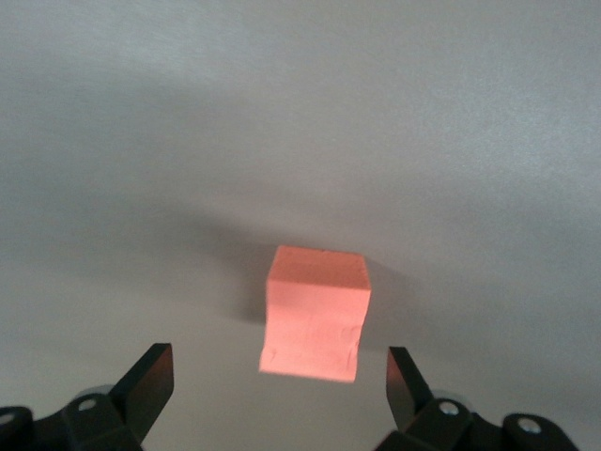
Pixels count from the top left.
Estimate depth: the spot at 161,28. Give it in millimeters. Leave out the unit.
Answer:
220
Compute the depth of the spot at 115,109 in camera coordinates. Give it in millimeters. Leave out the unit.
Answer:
237
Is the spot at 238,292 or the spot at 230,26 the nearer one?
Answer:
spot at 230,26
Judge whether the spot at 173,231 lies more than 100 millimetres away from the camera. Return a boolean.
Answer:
true
